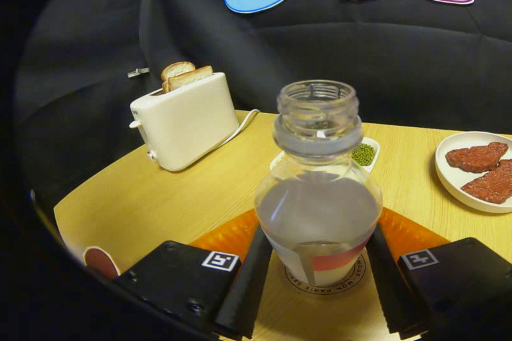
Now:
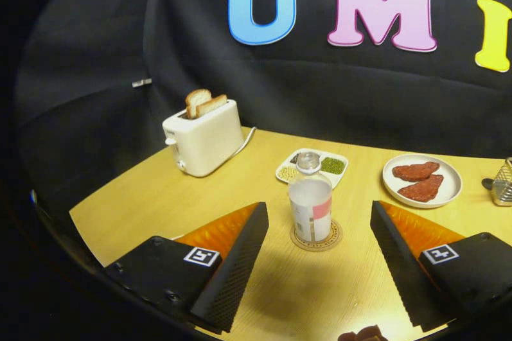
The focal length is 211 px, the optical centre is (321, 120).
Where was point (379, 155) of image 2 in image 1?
[423, 137]
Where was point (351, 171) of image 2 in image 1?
[384, 161]
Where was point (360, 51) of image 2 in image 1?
[381, 6]
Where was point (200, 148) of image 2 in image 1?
[170, 130]
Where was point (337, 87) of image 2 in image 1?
[357, 52]
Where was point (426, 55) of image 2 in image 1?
[463, 8]
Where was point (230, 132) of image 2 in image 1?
[216, 113]
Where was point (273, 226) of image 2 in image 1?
hidden
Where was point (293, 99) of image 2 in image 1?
[302, 72]
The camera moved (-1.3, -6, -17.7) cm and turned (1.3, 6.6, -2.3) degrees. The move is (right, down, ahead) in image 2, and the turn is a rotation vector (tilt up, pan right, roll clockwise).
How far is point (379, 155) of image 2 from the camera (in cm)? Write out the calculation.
Same point in image 1: (423, 137)
Lens distortion: too large to triangulate
Depth by eye ≈ 54.9 cm
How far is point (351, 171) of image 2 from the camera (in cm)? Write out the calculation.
Same point in image 1: (384, 161)
Lens distortion: too large to triangulate
Depth by eye ≈ 49.1 cm
